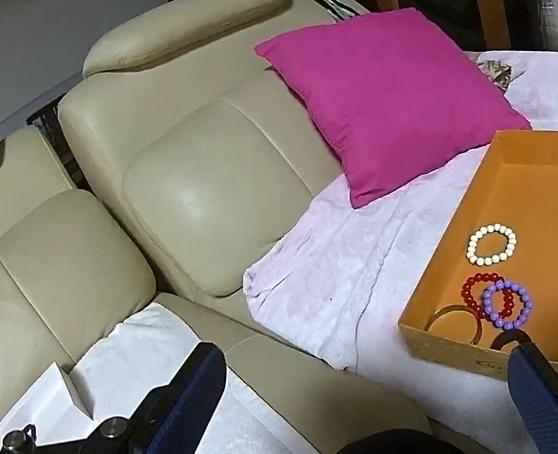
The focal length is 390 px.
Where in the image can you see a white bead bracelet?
(492,244)

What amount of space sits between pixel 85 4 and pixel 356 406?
4.316 metres

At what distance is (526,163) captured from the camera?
19.64 inches

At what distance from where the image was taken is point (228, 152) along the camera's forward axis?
0.645m

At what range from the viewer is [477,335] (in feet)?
1.095

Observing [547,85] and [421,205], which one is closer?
[421,205]

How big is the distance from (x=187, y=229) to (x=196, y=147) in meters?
0.139

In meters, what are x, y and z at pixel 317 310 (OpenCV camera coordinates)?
(0.050, 0.110, 0.502)

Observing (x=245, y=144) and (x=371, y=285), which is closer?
(x=371, y=285)

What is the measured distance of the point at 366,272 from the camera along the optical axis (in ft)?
1.615

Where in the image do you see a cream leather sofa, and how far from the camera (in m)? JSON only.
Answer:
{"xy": [50, 251], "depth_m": 0.607}

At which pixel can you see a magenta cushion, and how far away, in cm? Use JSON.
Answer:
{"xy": [390, 93], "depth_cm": 60.9}

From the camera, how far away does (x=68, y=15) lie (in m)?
3.065

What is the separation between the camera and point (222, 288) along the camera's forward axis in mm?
634

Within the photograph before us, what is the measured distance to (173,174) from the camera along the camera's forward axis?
62.9cm

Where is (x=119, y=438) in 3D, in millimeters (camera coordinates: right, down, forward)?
(-38, 46, 73)

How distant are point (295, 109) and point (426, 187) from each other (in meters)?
0.281

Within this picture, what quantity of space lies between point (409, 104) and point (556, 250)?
351 mm

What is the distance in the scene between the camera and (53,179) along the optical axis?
72.3cm

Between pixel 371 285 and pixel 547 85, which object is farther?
pixel 547 85

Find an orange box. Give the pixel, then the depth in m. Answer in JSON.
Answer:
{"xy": [550, 150], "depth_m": 0.458}
